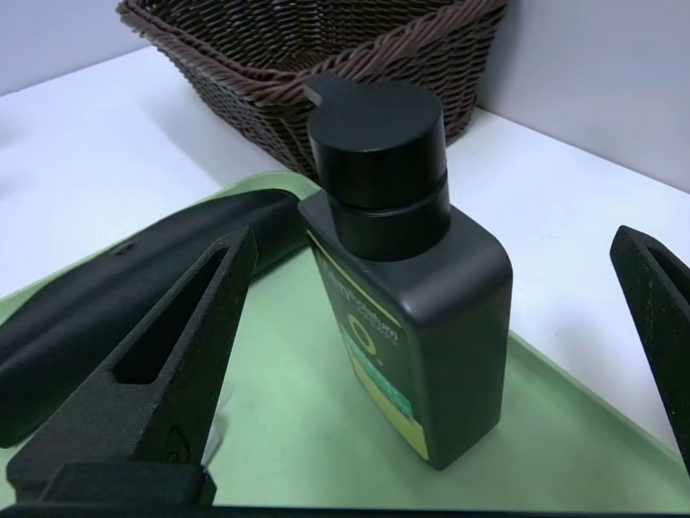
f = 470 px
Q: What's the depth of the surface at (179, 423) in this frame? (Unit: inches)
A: 3.3 inches.
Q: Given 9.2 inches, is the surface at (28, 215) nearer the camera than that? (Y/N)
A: N.
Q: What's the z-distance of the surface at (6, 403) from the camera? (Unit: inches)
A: 8.3 inches.
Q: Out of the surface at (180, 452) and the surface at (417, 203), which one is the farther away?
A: The surface at (417, 203).
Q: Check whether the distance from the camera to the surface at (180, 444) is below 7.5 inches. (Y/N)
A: Y.
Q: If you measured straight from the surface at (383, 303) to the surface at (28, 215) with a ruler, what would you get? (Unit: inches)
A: 14.2 inches.
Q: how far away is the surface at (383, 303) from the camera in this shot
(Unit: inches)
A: 4.7 inches.
